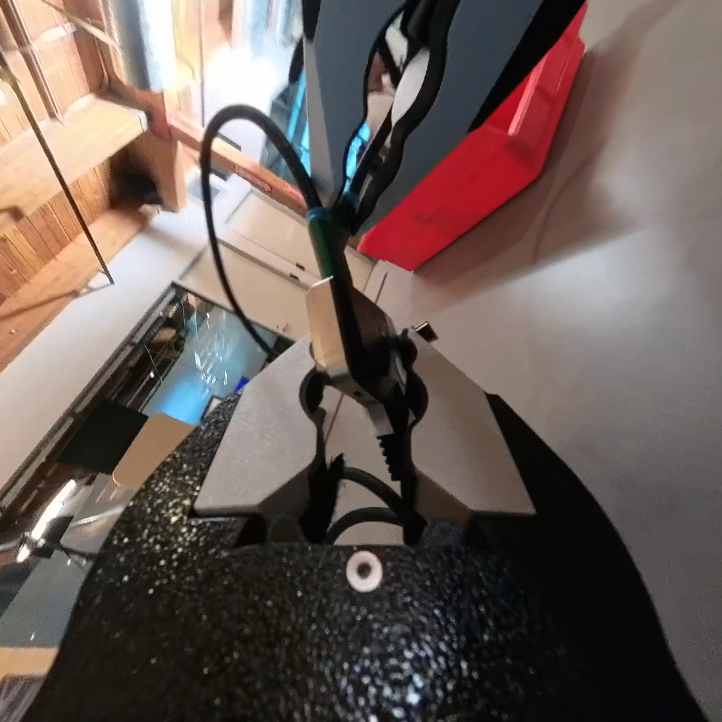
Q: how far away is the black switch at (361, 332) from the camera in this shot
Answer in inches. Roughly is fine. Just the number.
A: 4
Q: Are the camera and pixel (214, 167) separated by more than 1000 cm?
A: No
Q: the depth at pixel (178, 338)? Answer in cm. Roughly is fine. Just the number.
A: 380
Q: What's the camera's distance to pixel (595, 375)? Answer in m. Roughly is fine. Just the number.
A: 0.16
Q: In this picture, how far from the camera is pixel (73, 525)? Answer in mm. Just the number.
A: 2819
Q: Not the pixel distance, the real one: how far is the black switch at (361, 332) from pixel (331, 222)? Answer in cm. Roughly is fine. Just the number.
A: 5
